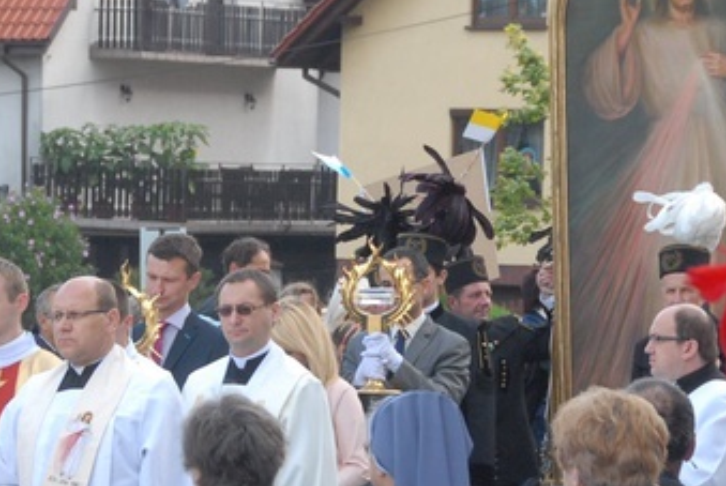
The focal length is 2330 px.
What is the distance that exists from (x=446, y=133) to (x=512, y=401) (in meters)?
21.6

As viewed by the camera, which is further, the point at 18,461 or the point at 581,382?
the point at 581,382

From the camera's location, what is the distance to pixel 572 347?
11.0 metres

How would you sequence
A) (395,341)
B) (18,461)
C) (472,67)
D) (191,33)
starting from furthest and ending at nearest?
1. (191,33)
2. (472,67)
3. (395,341)
4. (18,461)

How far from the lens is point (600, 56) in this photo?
11.1m

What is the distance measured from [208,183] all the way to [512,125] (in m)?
11.0

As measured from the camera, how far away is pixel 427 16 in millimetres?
32776

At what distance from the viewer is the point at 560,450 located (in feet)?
18.8

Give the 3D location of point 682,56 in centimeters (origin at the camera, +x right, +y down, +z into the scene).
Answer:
(148, -86, 1086)

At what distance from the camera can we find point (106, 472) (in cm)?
874

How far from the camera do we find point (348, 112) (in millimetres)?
33766

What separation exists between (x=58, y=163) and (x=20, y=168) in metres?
0.83

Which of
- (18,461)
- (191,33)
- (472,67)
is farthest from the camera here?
(191,33)

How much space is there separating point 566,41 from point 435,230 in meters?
1.17

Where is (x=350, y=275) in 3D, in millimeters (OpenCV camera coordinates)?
(-55, 137, 9941)

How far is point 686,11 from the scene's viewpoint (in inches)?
427

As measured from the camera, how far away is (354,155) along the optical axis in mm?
33845

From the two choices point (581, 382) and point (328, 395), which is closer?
point (328, 395)

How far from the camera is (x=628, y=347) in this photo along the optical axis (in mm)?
10937

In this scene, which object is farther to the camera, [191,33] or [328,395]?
[191,33]

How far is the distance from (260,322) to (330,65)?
82.8 ft

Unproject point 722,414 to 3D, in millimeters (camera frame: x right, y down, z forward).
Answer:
(1200, 572, 7793)

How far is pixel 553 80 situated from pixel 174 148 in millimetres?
27524
